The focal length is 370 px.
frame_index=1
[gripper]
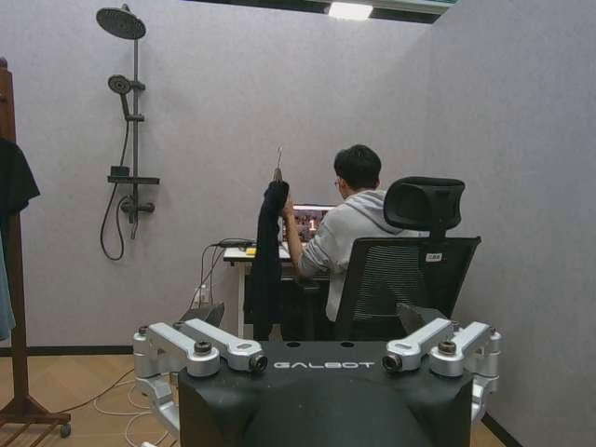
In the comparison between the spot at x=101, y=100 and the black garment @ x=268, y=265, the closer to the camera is the black garment @ x=268, y=265.
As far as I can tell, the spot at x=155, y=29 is 2.13m from the camera.
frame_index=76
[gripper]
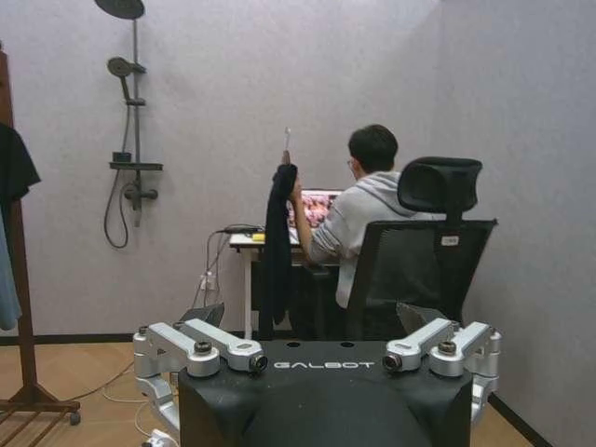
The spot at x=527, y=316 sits 1.50m from the camera.
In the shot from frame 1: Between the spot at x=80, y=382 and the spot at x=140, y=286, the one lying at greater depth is the spot at x=140, y=286.
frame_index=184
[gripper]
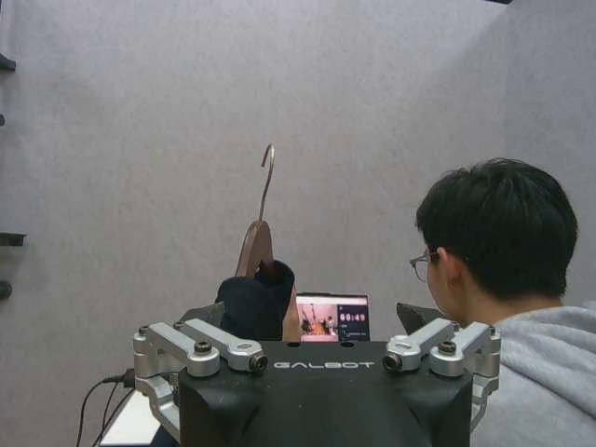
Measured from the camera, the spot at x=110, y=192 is 1.19m away.
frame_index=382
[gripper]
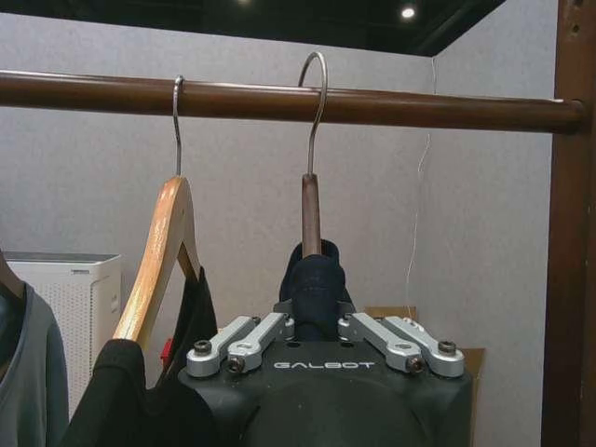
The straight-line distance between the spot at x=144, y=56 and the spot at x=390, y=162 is 0.88m.
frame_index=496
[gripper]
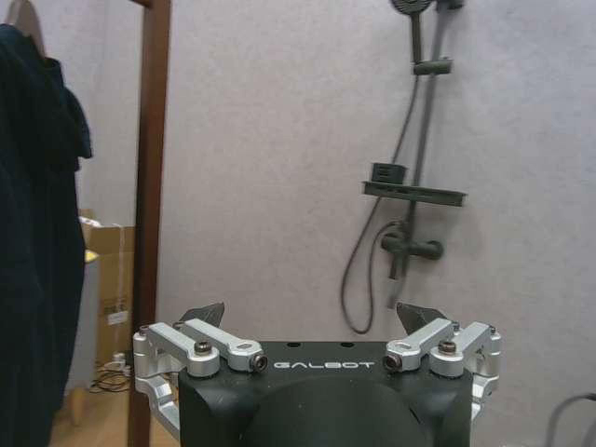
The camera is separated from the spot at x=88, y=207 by 2.15m.
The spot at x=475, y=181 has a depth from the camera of 1.04m.
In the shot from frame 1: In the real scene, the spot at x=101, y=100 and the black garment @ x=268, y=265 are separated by 1.58m, point to point.
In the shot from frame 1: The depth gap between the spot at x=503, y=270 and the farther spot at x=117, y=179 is 0.45m.
